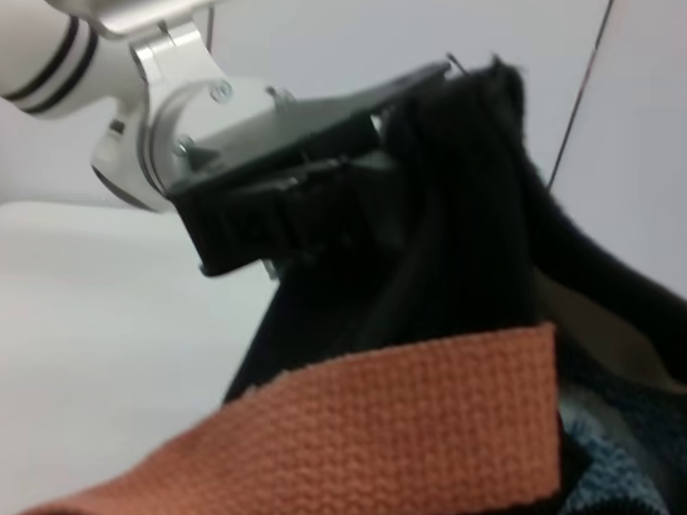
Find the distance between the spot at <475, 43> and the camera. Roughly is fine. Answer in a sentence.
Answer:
From the viewpoint of this photo, the spot at <475, 43> is 771 mm away.
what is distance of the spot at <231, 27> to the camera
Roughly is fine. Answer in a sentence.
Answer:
The camera is separated from the spot at <231, 27> by 722 mm.
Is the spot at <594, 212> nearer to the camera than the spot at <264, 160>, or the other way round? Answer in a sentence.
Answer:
Weighing the spot at <264, 160> against the spot at <594, 212> for camera distance, the nearer is the spot at <264, 160>.
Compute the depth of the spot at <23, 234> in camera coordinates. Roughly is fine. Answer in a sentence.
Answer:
In this image, the depth of the spot at <23, 234> is roughly 700 mm.
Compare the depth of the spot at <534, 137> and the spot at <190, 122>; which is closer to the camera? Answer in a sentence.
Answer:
Looking at the spot at <534, 137> and the spot at <190, 122>, what sits nearer the lens is the spot at <190, 122>.
